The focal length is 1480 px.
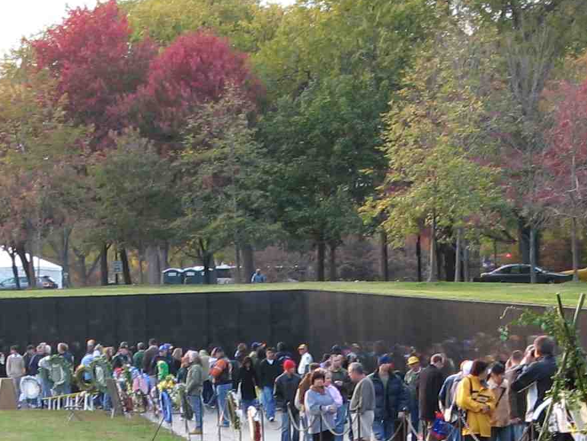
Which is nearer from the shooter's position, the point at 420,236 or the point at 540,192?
the point at 540,192

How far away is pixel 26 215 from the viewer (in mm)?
50883

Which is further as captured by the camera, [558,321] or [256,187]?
[256,187]

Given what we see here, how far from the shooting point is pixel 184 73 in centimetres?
5456

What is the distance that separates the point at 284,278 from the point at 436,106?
23.2 metres

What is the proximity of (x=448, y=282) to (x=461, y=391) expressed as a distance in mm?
32349

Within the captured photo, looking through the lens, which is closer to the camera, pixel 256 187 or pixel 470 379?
pixel 470 379

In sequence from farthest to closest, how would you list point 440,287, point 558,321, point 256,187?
1. point 256,187
2. point 440,287
3. point 558,321

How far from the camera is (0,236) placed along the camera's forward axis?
170 ft

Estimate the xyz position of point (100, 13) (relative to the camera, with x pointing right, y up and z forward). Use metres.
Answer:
(-7.24, 7.79, 56.18)

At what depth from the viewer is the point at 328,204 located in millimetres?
52702

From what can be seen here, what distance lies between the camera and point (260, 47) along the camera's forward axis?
6068cm

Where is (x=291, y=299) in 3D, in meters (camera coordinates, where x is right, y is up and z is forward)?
(-0.06, -2.39, 44.51)

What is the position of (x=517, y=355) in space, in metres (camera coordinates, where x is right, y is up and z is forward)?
(2.56, -1.55, 16.84)

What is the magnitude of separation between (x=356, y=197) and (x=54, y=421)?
26.0 metres

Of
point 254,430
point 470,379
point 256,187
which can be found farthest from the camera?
point 256,187

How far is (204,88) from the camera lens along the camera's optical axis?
54.3 m

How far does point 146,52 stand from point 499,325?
32566 mm

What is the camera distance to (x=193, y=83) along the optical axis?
54482 millimetres

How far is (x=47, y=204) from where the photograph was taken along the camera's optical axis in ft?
167

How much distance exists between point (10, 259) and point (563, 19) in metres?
24.7

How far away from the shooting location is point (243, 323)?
44289mm

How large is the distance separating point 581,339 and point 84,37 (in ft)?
115
